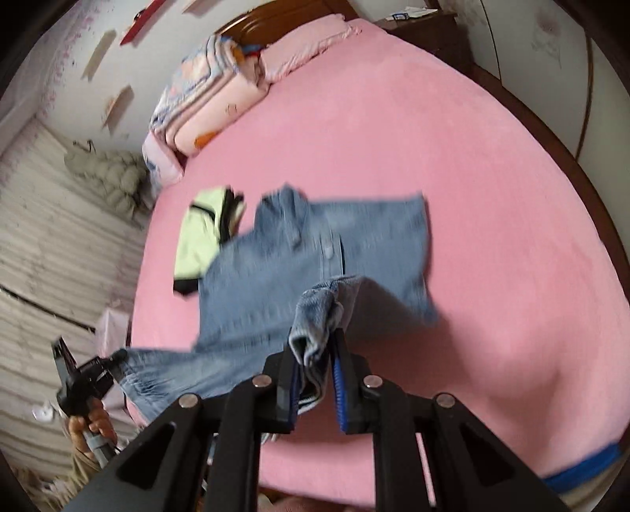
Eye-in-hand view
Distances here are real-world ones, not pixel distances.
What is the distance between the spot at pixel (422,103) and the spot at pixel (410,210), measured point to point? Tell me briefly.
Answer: About 34.1 centimeters.
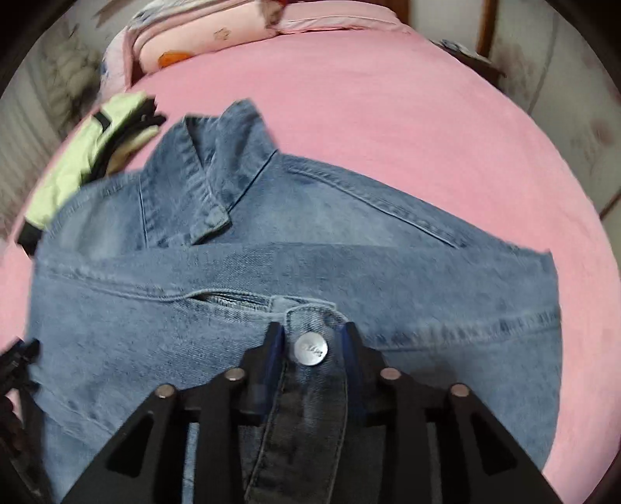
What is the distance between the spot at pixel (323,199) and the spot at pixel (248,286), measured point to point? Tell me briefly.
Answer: About 8.4 centimeters.
